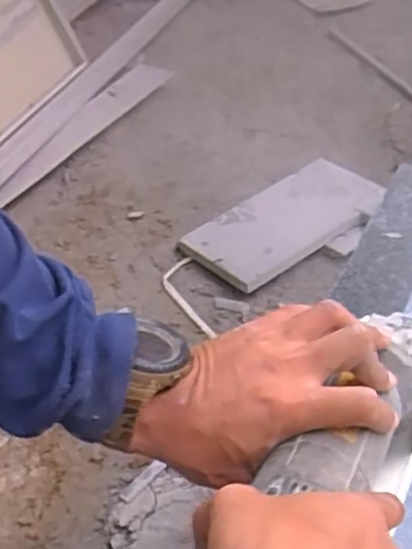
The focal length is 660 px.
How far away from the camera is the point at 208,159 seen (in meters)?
1.105

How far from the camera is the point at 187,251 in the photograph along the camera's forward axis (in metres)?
0.911

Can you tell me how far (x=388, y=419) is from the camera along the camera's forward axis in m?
0.341

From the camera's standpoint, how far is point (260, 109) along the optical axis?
3.910 ft

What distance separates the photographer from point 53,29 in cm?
123.7

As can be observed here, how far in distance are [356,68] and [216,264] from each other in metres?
0.630

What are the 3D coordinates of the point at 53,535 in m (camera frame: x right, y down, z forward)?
(-0.146, 0.250, 0.614)

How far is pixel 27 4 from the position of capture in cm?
119.0

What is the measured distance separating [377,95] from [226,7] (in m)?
0.432

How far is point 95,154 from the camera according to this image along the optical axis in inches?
42.83

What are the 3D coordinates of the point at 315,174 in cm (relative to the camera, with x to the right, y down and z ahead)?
(16.3, -14.7, 100.5)

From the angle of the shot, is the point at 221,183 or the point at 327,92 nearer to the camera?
the point at 221,183

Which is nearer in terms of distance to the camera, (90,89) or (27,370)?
(27,370)

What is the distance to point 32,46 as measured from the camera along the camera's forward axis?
1.171 metres

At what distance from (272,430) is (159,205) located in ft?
2.296

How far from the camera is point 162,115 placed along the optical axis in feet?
3.830

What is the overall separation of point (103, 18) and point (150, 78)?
0.299m

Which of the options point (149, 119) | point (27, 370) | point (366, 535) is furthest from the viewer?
point (149, 119)

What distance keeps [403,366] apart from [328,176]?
25.30 inches

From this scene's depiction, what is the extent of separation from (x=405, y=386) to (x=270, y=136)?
810mm

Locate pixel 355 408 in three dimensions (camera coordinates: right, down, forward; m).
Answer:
(0.076, 0.069, 0.330)

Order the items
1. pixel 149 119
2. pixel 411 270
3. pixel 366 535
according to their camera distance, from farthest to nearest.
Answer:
pixel 149 119 → pixel 411 270 → pixel 366 535

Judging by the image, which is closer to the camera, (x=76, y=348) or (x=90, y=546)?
(x=76, y=348)
